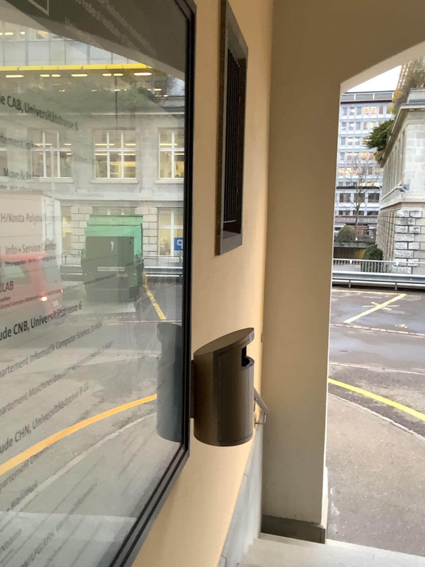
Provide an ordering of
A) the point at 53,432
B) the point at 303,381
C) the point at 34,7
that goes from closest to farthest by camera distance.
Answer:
1. the point at 34,7
2. the point at 53,432
3. the point at 303,381

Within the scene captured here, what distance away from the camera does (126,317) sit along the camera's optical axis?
1.03 m

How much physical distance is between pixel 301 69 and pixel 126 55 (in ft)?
10.4

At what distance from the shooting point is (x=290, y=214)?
13.2 feet

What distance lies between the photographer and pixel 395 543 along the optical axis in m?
4.33

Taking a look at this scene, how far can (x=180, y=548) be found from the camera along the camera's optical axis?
1.68 metres

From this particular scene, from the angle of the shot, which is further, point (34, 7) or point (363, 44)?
point (363, 44)

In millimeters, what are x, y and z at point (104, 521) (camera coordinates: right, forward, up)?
(-179, 954, -396)

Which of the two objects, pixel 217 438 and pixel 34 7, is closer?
pixel 34 7

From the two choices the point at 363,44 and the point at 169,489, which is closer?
the point at 169,489

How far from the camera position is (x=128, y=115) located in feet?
3.27

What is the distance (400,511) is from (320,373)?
1618 mm

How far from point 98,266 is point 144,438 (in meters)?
0.46

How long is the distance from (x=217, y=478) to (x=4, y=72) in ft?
6.43

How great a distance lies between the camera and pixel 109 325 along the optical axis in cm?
96

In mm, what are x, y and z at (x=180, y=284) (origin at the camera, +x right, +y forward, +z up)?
(-80, 1407, -3)

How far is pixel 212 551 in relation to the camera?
2.14 metres

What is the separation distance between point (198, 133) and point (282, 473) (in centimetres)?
312

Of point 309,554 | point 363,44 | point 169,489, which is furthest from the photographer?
point 363,44

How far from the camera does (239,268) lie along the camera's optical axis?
9.14ft

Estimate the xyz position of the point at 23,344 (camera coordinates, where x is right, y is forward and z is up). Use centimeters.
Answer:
(-22, 67, -7)

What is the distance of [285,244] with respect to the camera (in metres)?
4.04

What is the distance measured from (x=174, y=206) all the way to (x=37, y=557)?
806mm
